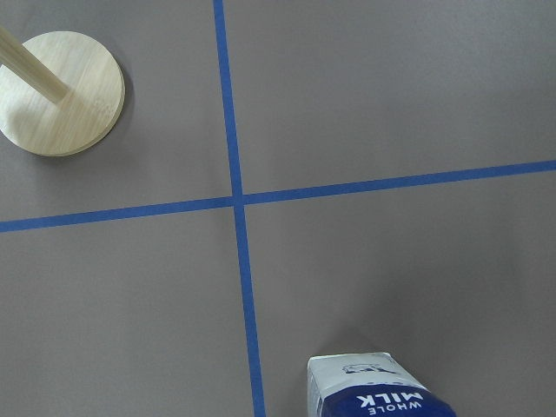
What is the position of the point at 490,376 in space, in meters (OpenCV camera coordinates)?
(0.192, 0.150, 0.364)

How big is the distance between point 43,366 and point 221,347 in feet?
0.530

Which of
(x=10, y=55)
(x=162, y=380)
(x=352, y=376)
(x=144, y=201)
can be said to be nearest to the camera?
(x=352, y=376)

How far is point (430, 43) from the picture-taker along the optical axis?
0.411 meters

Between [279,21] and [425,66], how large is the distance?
0.510ft

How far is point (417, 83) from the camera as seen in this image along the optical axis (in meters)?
0.405

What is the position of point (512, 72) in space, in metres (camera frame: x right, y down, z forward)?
(0.236, -0.140, 0.407)

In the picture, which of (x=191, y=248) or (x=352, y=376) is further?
(x=191, y=248)

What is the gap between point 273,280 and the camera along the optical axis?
14.82 inches

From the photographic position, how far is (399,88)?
40.4 cm

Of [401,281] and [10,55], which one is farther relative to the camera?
[401,281]

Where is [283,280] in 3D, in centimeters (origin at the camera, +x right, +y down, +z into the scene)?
(0.5, 6.5, 37.6)

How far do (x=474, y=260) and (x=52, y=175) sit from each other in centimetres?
41.1

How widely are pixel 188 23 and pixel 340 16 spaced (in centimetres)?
15.5

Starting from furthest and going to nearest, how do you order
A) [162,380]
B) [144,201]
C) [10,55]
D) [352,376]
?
[144,201], [162,380], [10,55], [352,376]

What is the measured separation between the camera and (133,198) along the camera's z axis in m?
0.388

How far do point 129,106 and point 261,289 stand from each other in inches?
8.78

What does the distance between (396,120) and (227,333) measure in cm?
26.1

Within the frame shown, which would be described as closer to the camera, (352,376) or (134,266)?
(352,376)

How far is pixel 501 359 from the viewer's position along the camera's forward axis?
366 mm

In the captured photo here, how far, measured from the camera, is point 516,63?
16.06 inches

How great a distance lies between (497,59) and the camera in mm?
409

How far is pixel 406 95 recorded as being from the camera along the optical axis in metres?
0.403
